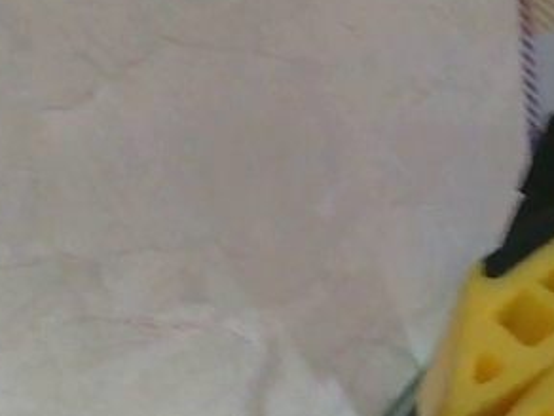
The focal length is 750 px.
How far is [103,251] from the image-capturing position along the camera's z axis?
0.269m

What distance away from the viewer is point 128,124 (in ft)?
0.902

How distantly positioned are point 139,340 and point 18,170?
86mm

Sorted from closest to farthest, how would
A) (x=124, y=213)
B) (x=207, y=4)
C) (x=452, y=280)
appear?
(x=124, y=213) < (x=207, y=4) < (x=452, y=280)

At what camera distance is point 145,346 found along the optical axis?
0.950 feet

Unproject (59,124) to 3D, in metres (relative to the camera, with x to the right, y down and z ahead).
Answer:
(-0.074, -0.029, 0.250)

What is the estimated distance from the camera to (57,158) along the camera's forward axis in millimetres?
251

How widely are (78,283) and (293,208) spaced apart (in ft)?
0.435

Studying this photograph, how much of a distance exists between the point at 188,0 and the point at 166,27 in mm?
18

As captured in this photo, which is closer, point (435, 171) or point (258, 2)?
point (258, 2)

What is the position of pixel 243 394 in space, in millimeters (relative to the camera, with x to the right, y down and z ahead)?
(-16, 85, 342)

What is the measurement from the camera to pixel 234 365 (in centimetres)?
33.5

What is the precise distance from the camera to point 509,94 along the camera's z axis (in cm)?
59.5

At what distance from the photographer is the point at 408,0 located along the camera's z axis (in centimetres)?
45.1

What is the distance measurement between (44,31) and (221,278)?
0.132 meters

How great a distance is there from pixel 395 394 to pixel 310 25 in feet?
0.763

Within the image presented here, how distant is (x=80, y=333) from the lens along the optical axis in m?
0.263

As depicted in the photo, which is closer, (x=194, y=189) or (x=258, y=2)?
(x=194, y=189)

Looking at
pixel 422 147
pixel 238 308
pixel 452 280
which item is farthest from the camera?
pixel 452 280

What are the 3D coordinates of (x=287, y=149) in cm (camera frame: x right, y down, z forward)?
(0.5, -2.8, 35.8)

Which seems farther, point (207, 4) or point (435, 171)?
point (435, 171)

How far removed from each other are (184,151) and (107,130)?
0.138ft

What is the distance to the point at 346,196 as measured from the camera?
0.405 meters
